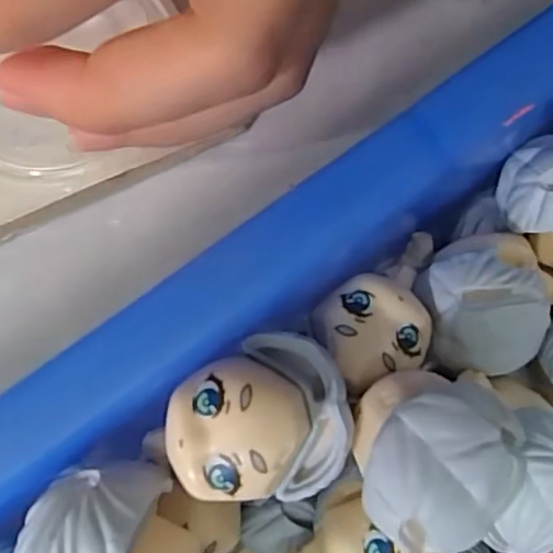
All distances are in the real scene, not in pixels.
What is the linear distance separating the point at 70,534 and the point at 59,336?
0.077 meters

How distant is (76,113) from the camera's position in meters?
0.105

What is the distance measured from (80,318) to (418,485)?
9.8 cm

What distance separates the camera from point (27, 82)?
107mm

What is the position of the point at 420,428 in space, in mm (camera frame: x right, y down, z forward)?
(19, 20, 87)

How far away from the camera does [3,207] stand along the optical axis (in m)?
0.149

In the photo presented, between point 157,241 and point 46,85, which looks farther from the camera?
point 157,241

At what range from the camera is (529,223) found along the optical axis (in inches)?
4.40

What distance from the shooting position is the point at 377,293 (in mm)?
107

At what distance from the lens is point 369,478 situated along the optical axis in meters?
0.090

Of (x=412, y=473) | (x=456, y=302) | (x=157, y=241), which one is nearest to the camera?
(x=412, y=473)

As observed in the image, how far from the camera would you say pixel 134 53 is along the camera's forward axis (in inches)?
3.94

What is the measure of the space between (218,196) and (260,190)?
11mm

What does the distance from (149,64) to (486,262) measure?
2.52 inches

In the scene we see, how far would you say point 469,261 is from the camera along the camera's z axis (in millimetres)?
108

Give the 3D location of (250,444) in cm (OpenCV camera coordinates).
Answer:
(-0.3, 2.2, 8.7)

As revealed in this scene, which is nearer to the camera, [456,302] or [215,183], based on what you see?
[456,302]

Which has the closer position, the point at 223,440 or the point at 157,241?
the point at 223,440

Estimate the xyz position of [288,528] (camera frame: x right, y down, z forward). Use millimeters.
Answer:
(2, 45, 119)

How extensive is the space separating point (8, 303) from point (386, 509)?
10.7 cm

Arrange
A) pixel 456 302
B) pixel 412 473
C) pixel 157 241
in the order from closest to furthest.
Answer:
pixel 412 473 < pixel 456 302 < pixel 157 241

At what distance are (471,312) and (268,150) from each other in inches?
2.92

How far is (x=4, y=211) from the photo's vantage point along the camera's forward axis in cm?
14.9
